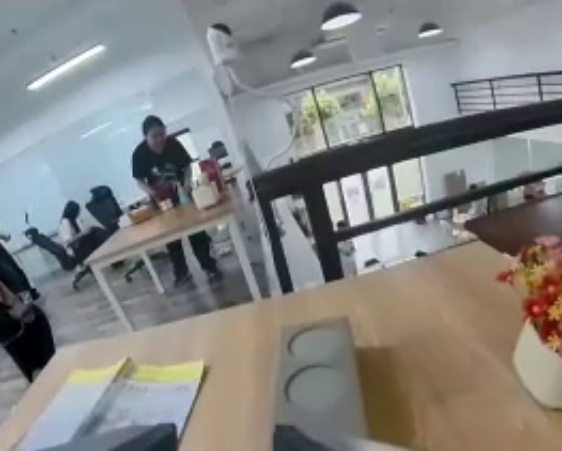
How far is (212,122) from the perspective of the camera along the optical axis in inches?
204.15

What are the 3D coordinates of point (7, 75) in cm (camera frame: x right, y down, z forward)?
(-394.5, -242.5, 368.0)

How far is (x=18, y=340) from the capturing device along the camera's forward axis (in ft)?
4.984

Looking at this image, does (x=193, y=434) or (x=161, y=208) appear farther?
(x=161, y=208)

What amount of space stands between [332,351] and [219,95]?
199.51 inches

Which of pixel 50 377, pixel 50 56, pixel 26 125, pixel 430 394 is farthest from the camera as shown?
pixel 26 125

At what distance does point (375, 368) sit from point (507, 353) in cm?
20.7

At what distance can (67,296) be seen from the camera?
3568 millimetres

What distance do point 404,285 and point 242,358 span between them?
14.73 inches

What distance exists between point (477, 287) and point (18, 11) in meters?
4.939

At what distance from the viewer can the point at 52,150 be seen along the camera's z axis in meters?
4.569

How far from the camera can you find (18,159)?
443.3cm

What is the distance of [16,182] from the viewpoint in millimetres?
4471

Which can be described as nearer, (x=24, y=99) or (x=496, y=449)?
(x=496, y=449)

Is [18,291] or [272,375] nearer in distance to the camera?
[272,375]

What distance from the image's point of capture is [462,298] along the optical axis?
58.3cm

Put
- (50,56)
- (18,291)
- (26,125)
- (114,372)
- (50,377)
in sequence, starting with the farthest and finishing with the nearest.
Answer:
1. (26,125)
2. (50,56)
3. (18,291)
4. (50,377)
5. (114,372)

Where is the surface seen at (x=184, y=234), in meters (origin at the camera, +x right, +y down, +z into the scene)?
(-0.545, 0.042, 1.788)

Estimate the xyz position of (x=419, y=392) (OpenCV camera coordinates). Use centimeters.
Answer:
(20.4, 22.8, 41.1)

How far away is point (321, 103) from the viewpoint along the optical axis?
6.503m

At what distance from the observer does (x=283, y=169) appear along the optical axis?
0.893 meters

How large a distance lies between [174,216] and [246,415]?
1.856m

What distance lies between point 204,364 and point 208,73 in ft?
16.796
